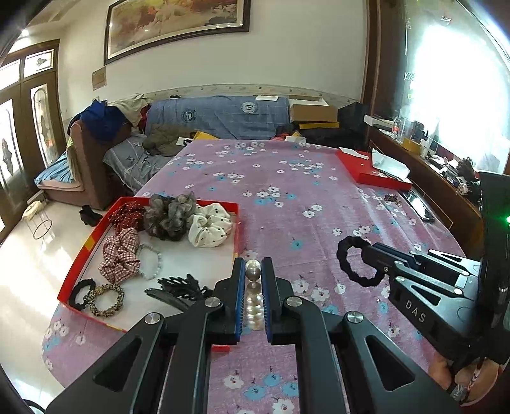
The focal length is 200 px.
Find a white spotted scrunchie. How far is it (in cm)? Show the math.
Pixel: (211, 223)
Edges: (190, 224), (232, 224)
Size in the image = 232 − 190 = 42 px
Physical size ≈ 7.0 cm
Depth = focal length × physical size / size in the image = 200 × 7.0 / 42 = 33.3 cm
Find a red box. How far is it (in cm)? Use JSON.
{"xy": [362, 170], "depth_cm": 53.4}
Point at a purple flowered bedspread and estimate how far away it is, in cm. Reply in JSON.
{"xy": [300, 202], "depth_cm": 43.7}
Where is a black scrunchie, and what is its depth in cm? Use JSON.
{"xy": [349, 242], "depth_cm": 17.4}
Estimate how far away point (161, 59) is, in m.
1.466
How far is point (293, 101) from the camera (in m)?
1.473
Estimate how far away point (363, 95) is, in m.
1.270
